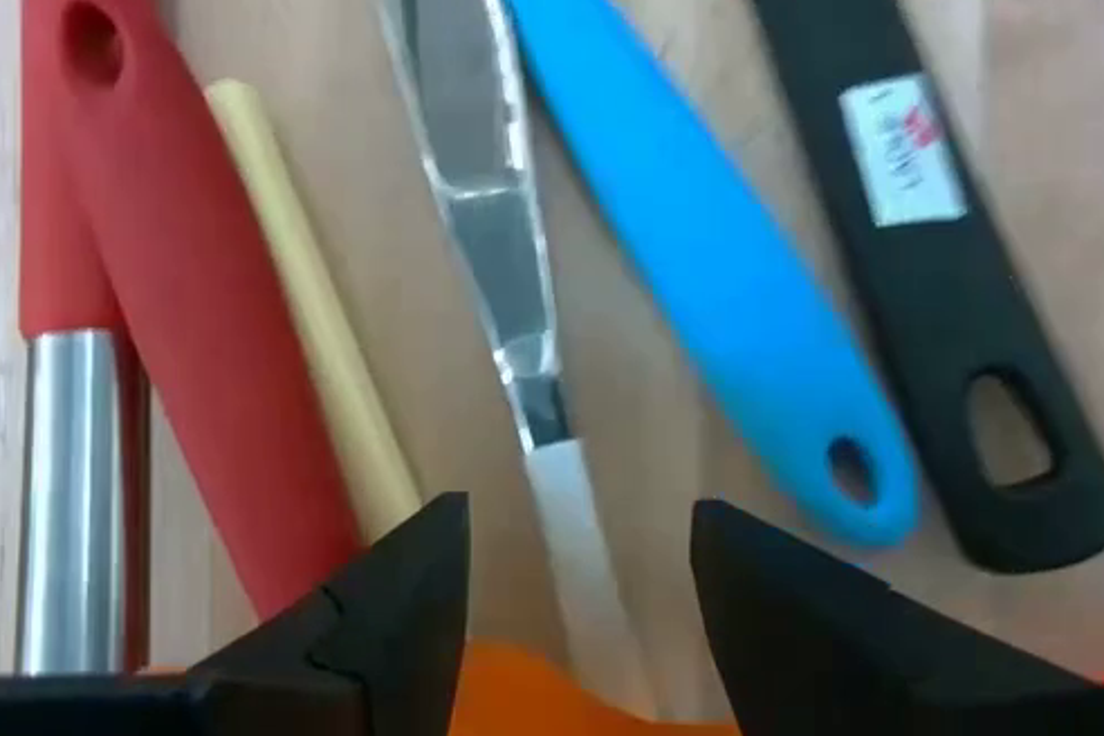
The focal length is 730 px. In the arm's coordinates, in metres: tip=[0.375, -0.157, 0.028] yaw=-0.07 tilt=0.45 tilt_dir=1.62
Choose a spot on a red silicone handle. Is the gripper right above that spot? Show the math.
Red silicone handle: at (146, 160)
Where the gripper would land: (580, 518)
Error right in the image ≈ -0.064 m
Error up in the image ≈ 0.054 m
Image right, in the arm's axes = (cos(yaw), sin(yaw)) = (cos(-0.07), sin(-0.07)) = (0.998, -0.070)
Image up, in the arm's axes = (-sin(yaw), cos(yaw)) = (0.070, 0.998)
Move = error right × image right + error up × image up = -0.064 × (0.998, -0.070) + 0.054 × (0.070, 0.998) = (-0.060, 0.058) m
New position = tip + move = (0.375, -0.157) + (-0.060, 0.058) = (0.315, -0.099) m
Distance to move = √((-0.060)² + 0.058²) = 0.083 m
Lined up (within 0.02 m)? 0.083 ≥ 0.02, so no
